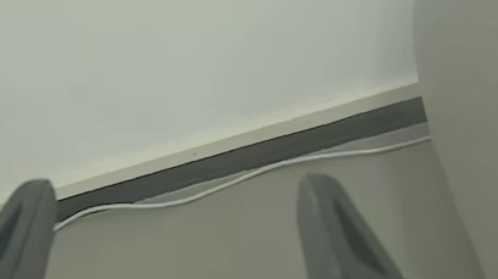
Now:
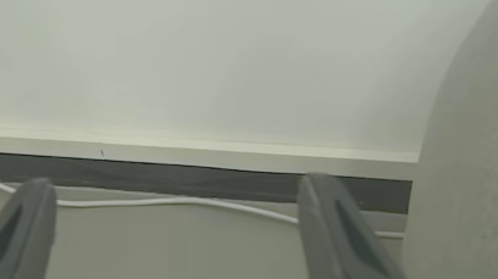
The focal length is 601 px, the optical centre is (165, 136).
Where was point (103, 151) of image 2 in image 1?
[195, 154]
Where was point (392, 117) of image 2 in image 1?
[396, 53]
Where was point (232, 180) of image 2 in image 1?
[297, 141]
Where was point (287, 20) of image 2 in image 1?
[296, 14]
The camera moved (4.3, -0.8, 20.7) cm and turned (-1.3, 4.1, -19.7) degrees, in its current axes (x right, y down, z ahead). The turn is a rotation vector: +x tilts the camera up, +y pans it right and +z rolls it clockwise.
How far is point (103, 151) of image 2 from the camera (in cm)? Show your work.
Match in image 1: (195, 154)
Lens distortion: small
Without the rotation = (195, 154) rotated by (1.3, -4.1, 19.7) degrees = (147, 142)
Parallax in x = 147 - 103 = 44 px
Pixels from centre = 147 - 165 = -18 px
Depth = (focal length × move right - pixels from centre × move ahead) / parallax = (601 × 4.3 - (-18) × 20.7) / 44 = (2584.3 - (-372.6)) / 44 = 2956.9 / 44 = 67.2 cm
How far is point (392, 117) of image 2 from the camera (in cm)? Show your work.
Match in image 1: (396, 53)
Lens distortion: small
Without the rotation = (396, 53) rotated by (1.3, -4.1, 19.7) degrees = (365, 115)
Parallax in x = 365 - 392 = -27 px
Pixels from centre = 365 - 165 = 200 px
Depth = (focal length × move right - pixels from centre × move ahead) / parallax = (601 × 4.3 - 200 × 20.7) / (-27) = (2584.3 - 4140) / (-27) = -1555.7 / (-27) = 57.6 cm
